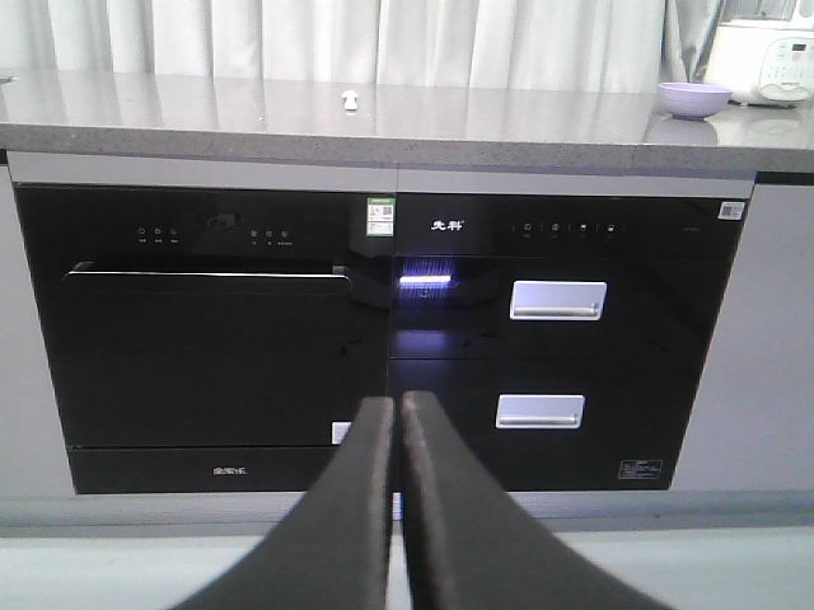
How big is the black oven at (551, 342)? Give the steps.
Physical size ≈ 57.5 cm
Edges: (391, 340), (708, 345)
Size in pixels = √((708 - 391)² + (345 - 340)²) = 317 px
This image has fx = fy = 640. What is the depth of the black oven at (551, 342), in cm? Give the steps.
Distance from the camera = focal length · physical size / size in pixels = 640 · 57.5 / 317 = 116.1 cm
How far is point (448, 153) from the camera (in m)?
0.985
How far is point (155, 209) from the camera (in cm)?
100.6
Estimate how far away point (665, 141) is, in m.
1.022
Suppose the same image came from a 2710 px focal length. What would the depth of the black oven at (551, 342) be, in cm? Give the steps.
Distance from the camera = focal length · physical size / size in pixels = 2710 · 57.5 / 317 = 491.6 cm
